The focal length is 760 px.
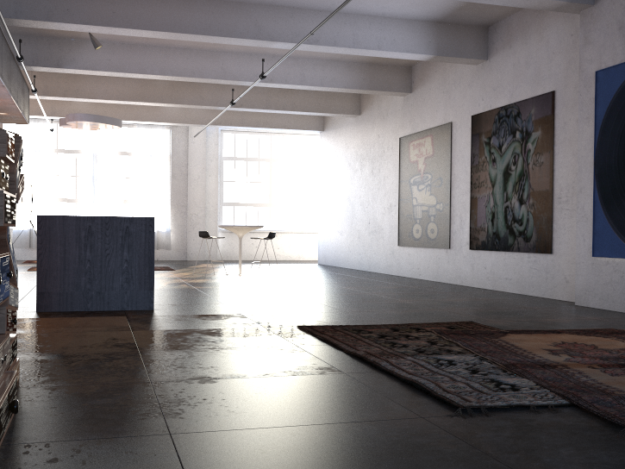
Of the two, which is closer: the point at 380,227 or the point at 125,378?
the point at 125,378

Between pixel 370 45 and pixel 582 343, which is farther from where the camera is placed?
pixel 370 45

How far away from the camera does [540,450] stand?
287 centimetres

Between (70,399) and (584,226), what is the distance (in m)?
6.78

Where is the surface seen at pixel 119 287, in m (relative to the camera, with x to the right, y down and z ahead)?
(-1.97, 0.54, 7.84)

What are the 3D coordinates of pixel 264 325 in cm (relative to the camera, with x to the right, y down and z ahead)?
(-42, 80, 669)

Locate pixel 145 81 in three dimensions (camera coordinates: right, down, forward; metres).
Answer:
(-3.44, -3.15, 15.84)

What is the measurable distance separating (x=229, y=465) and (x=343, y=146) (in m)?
15.9

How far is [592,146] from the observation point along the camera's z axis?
8707mm

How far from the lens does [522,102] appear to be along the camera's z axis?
34.7 feet

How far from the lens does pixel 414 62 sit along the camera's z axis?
551 inches

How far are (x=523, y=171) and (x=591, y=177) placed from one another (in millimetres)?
1845

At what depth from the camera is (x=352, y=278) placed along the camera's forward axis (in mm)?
13700

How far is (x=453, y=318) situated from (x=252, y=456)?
4880mm

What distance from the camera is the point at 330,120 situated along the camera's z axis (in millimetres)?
19327

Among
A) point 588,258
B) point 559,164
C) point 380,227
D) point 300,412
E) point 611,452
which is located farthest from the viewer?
point 380,227

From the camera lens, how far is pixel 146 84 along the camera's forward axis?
15856 millimetres

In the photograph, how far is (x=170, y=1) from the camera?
1026 centimetres

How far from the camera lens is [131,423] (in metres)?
3.23

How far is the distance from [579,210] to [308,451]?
22.8 ft

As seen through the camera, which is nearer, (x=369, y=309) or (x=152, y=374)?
(x=152, y=374)

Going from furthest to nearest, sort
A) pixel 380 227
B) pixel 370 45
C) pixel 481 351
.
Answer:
pixel 380 227, pixel 370 45, pixel 481 351

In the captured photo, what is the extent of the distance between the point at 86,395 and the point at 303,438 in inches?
52.1
